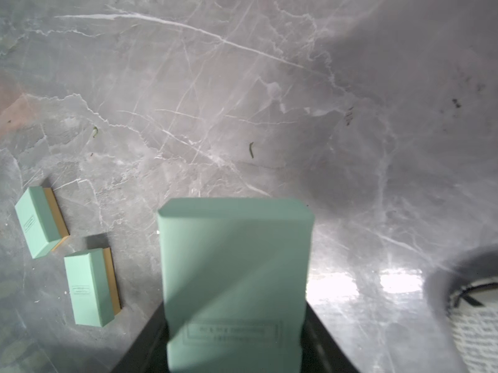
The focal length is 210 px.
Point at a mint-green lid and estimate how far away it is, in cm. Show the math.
Position in the image: (237, 280)
Opposite edges: (162, 285), (306, 285)
Size in the image = 306 − 162 = 144 px
Actual size ≈ 4.9 cm
Depth = focal length × actual size ÷ size in the image = 210 × 4.9 ÷ 144 = 7.1 cm
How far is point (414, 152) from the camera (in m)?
0.136
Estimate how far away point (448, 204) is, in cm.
13.0
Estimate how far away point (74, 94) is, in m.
0.280
